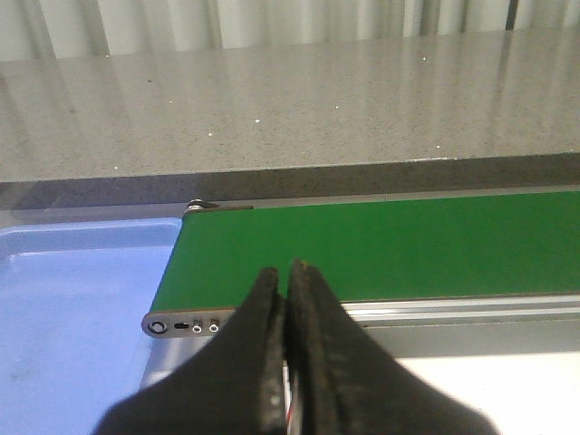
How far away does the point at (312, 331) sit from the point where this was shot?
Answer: ~8.6 centimeters
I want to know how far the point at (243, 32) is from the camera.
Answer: ~106.3 centimeters
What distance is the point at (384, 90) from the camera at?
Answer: ~74.4 centimeters
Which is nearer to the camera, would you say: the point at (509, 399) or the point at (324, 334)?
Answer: the point at (324, 334)
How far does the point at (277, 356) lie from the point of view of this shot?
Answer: ~8.5 centimeters
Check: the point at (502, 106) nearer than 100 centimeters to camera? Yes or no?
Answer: yes
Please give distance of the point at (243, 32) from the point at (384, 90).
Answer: ~47.0 centimeters
